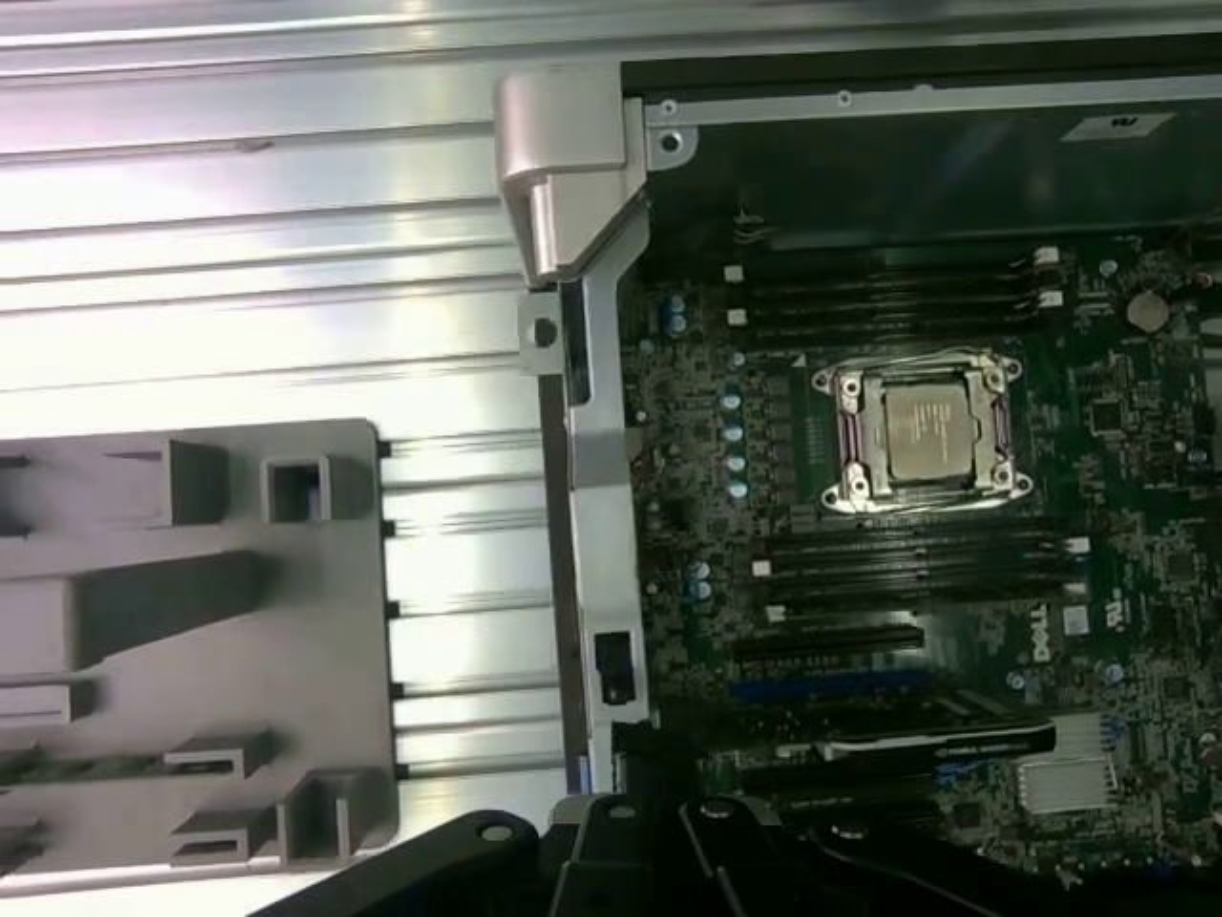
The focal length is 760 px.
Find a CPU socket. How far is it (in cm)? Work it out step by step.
Position in the image: (923, 421)
Edges: (839, 439), (1009, 425)
Size in pixels = √((1009 - 839)² + (439 - 425)²) = 171 px
Physical size ≈ 8.1 cm
Depth = focal length · physical size / size in pixels = 760 · 8.1 / 171 = 36.0 cm
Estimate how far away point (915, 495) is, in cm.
35.7
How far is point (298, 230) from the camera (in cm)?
37.8
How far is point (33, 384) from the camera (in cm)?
37.3
